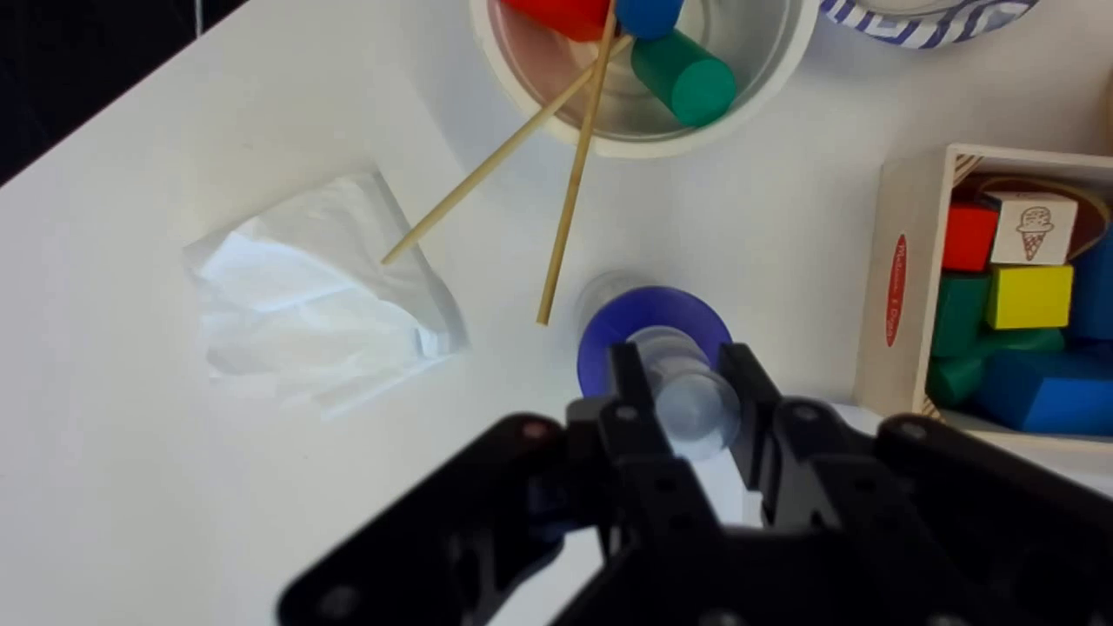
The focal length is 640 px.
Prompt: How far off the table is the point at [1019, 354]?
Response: Approx. 4.7 centimeters.

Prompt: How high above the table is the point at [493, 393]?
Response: Approx. 0.0 centimeters.

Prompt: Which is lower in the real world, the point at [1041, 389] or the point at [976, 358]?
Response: The point at [976, 358].

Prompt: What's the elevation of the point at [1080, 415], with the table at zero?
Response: Approx. 6.5 centimeters.

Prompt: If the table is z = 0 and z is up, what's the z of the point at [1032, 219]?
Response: Approx. 5.8 centimeters.

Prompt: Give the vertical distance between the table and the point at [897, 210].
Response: Approx. 2.4 centimeters.

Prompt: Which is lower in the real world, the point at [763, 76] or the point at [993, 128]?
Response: The point at [993, 128].

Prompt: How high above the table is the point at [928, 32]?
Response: Approx. 3.7 centimeters.

